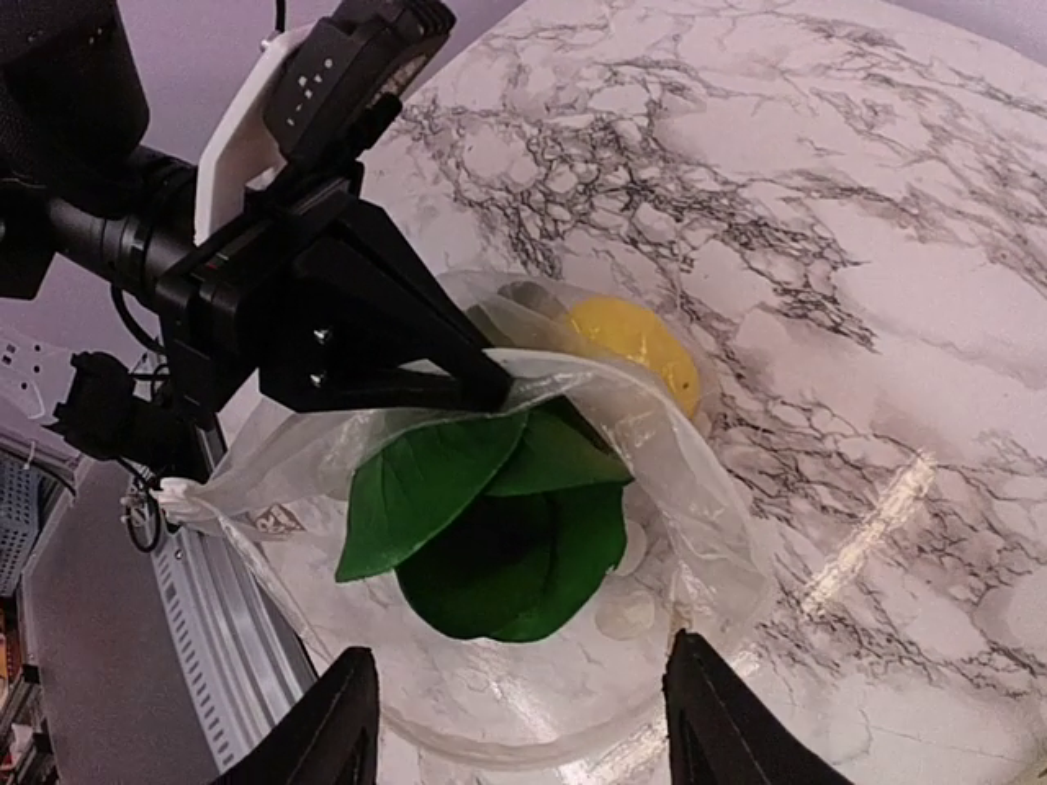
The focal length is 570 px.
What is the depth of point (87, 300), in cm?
57.8
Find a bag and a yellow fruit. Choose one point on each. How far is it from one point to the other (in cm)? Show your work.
Bag: pixel (488, 704), depth ≈ 27.6 cm
Yellow fruit: pixel (624, 327), depth ≈ 25.1 cm
Offset in the image plane ≈ 21.0 cm
Depth offset = 27.6 - 25.1 = 2.5 cm
Straight-line distance = √(offset in the image plane² + depth offset²) = √(21.0² + 2.5²) = 21.1 cm
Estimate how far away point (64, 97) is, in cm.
11.3
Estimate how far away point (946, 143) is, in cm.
27.3
